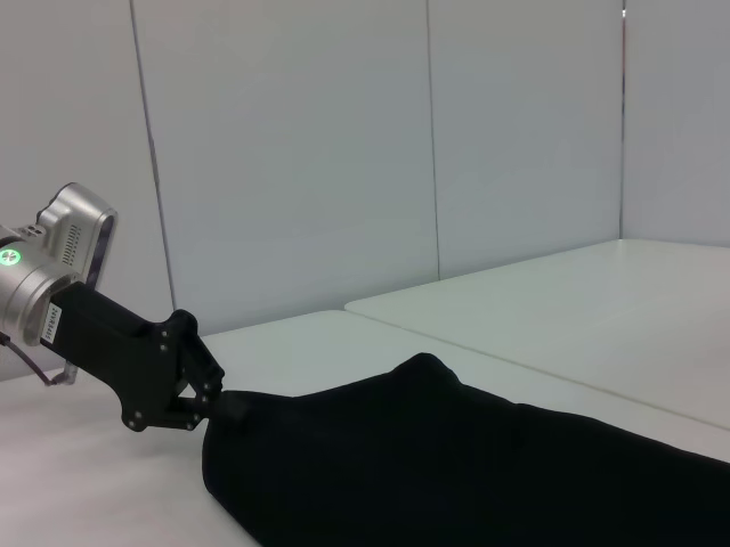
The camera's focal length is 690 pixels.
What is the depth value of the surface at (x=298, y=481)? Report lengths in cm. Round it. 42 centimeters
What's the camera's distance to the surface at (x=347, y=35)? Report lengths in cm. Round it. 87 centimeters
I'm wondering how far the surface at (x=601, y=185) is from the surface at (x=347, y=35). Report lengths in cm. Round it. 53 centimeters
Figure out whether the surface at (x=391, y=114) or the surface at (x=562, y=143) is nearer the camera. The surface at (x=391, y=114)
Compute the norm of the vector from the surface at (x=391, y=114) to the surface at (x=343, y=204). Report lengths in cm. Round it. 14 centimeters
